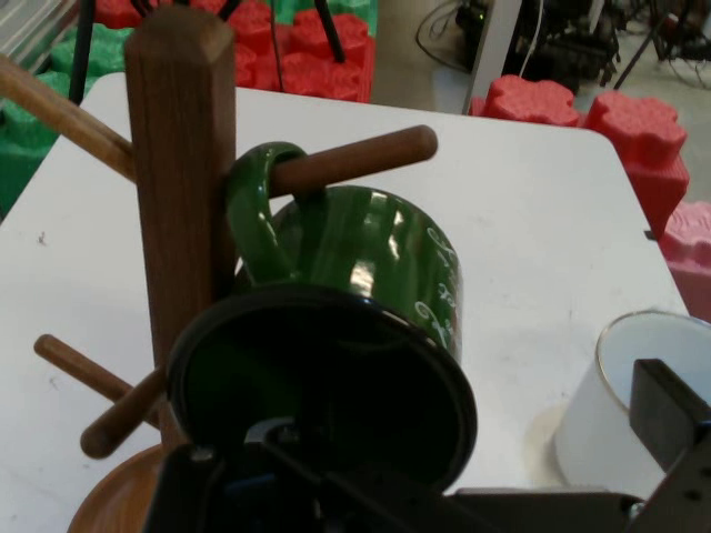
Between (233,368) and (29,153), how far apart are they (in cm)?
71.4

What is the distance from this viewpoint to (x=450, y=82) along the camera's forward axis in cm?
207.4

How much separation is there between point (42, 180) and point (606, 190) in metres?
0.57

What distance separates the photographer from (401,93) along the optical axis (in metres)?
2.00

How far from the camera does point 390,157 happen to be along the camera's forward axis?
176mm

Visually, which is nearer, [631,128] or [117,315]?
[117,315]

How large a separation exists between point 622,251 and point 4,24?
0.79 m

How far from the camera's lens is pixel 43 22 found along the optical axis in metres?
0.92

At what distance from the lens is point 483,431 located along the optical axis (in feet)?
1.57

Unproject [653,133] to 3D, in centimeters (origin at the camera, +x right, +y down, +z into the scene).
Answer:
(40.5, -18.1, 92.3)

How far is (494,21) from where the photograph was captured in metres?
1.29

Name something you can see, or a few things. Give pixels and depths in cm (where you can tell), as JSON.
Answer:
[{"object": "white mug", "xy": [622, 416]}, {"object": "green mug", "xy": [367, 279], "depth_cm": 18.3}, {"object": "wooden post", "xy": [183, 179], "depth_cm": 18.6}]

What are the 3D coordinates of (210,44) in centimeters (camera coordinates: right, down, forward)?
(-3.6, -5.4, 16.6)

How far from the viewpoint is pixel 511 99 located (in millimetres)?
948

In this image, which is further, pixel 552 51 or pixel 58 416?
pixel 552 51

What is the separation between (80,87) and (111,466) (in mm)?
547

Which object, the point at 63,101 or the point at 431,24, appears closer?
the point at 63,101

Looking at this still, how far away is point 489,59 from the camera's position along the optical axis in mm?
1349
